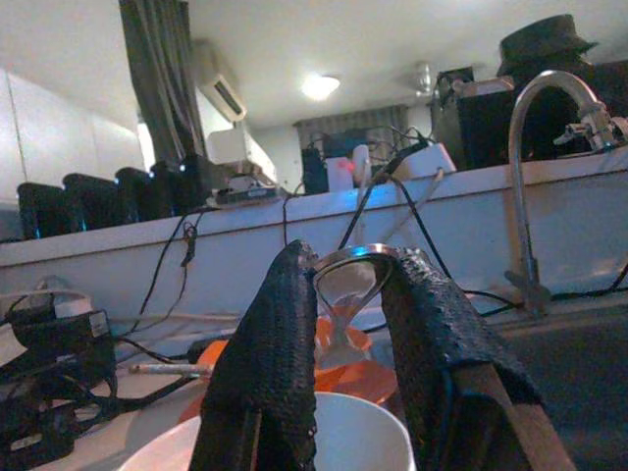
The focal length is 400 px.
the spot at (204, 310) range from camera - 64 centimetres.
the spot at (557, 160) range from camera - 59 centimetres.
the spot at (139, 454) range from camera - 23 centimetres.
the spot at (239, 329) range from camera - 7 centimetres.
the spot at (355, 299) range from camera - 11 centimetres.
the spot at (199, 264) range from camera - 64 centimetres.
